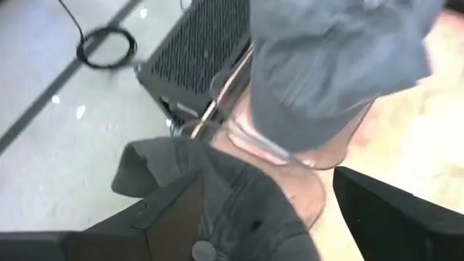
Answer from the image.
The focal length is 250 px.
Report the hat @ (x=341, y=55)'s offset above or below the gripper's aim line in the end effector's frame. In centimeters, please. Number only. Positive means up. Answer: 4.2
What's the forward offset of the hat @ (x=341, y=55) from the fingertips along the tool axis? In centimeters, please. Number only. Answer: 16.5
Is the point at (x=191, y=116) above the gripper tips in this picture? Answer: yes
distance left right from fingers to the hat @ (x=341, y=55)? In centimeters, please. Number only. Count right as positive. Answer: 8.8
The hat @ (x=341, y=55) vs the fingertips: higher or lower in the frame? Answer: higher
